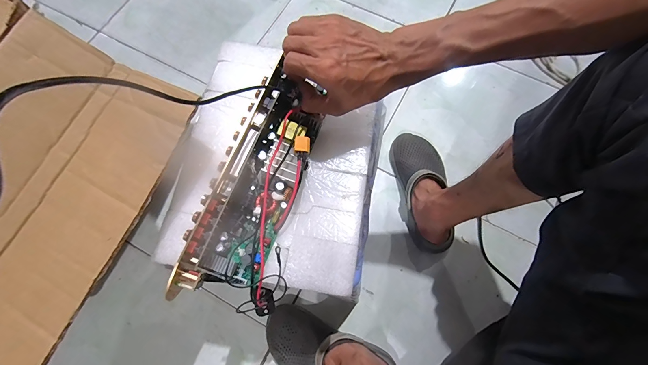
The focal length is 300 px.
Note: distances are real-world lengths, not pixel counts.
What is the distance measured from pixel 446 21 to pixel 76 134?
377 millimetres

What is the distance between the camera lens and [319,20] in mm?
284

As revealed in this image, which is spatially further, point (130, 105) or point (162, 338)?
point (162, 338)

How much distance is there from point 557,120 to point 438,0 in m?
0.70

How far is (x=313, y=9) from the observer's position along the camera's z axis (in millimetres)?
818

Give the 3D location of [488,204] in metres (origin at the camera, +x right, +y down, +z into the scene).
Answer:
(0.240, 0.032, 0.445)

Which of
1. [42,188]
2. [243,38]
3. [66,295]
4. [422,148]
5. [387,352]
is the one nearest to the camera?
[66,295]

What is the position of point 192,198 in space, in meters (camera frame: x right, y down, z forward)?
(-0.147, 0.018, 0.340)

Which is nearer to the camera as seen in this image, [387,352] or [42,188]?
[42,188]

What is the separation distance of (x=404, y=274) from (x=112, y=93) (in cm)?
56.4

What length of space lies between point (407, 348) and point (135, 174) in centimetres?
55.0

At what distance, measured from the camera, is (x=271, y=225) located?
326mm

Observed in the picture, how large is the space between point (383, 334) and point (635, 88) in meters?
0.52

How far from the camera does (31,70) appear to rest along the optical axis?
0.29 m

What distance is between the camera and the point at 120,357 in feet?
1.92

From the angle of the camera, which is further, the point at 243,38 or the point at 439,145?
the point at 243,38

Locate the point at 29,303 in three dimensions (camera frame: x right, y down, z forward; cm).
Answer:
(-25.3, 10.3, 26.1)

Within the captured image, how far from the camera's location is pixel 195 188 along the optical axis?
1.131 ft

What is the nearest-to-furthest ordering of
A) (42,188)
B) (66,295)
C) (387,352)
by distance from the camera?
1. (66,295)
2. (42,188)
3. (387,352)

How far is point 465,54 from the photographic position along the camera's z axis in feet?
0.89

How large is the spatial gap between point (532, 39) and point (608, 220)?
0.561 ft

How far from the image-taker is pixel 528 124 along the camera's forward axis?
0.35 metres

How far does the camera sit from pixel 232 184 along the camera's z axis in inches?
11.48
